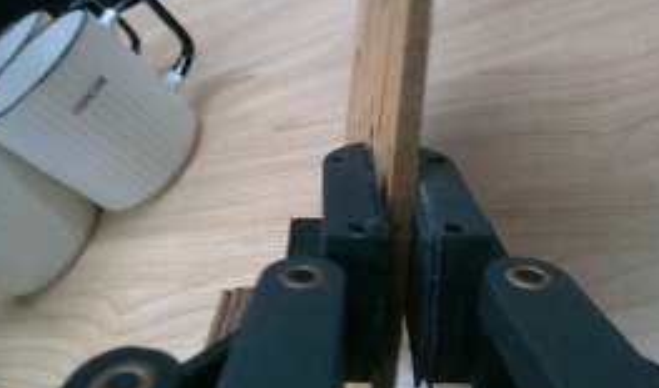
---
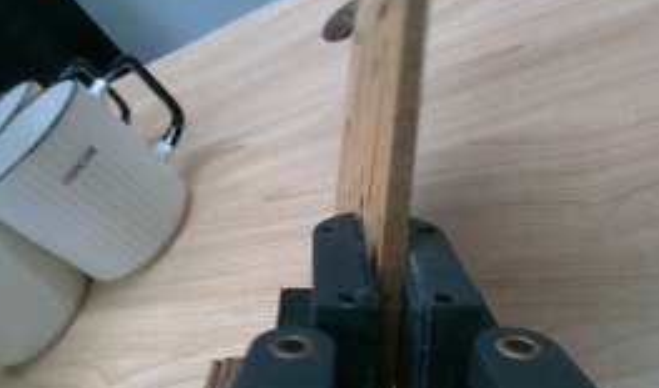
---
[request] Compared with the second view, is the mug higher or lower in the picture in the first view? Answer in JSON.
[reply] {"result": "higher"}
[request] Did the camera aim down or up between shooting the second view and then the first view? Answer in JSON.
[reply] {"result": "down"}
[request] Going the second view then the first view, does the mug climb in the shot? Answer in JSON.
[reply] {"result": "yes"}
